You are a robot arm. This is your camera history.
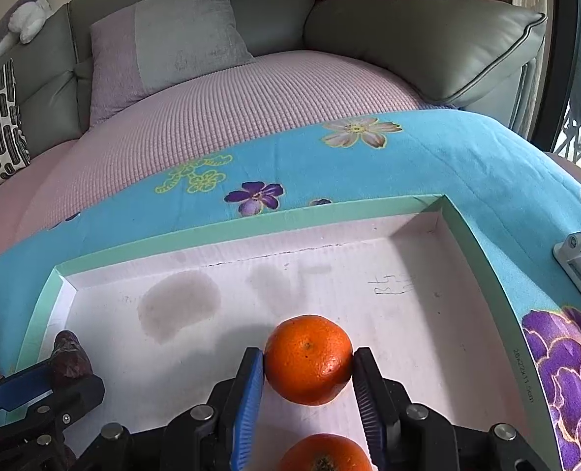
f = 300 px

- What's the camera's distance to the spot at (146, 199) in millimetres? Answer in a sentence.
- It's about 272 mm away.
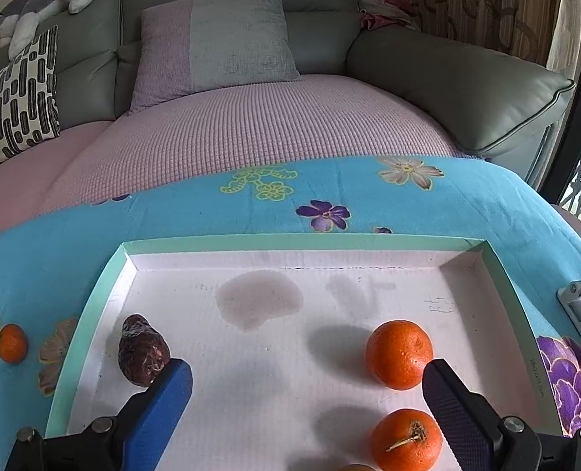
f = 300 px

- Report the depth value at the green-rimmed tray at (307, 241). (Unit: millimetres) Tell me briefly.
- Somewhere near 211 mm.
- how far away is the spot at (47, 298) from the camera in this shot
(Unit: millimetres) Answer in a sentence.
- It's roughly 216 mm from the lens.
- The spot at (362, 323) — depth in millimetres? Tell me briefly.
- Around 184 mm.
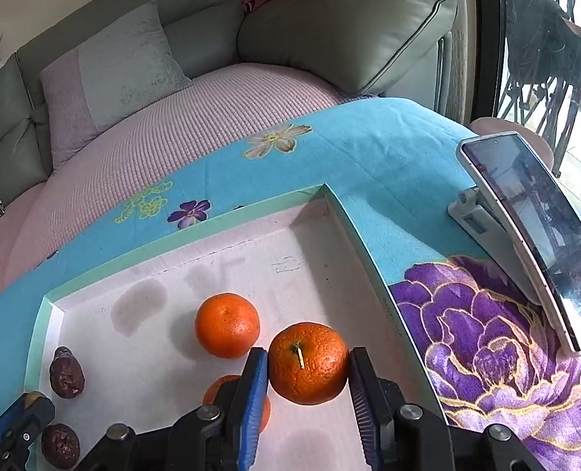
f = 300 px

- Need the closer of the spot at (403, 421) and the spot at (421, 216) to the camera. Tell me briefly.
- Should be the spot at (403, 421).
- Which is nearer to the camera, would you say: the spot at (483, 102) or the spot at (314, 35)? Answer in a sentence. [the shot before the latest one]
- The nearer one is the spot at (483, 102).
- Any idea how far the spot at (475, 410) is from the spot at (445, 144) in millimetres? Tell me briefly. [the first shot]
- Straight line: 241 mm.
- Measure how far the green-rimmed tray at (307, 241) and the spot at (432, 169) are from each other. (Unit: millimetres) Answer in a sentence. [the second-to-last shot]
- I get 221 mm.
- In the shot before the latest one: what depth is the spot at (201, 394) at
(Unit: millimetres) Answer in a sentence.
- The spot at (201, 394) sits about 152 mm away.
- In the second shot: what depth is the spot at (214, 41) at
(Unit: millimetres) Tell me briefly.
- Maybe 584 mm.
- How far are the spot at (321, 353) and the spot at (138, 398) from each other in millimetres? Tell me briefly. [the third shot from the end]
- About 110 mm.
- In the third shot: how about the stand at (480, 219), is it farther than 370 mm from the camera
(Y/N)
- N.
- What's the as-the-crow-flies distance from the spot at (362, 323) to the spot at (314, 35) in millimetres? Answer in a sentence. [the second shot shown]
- I'd say 862 mm.
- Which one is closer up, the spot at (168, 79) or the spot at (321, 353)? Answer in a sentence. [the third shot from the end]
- The nearer one is the spot at (321, 353).
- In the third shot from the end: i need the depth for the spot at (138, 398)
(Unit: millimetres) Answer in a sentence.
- It's roughly 133 mm from the lens.
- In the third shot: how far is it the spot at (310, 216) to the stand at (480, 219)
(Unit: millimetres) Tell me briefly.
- Best guess: 136 mm.
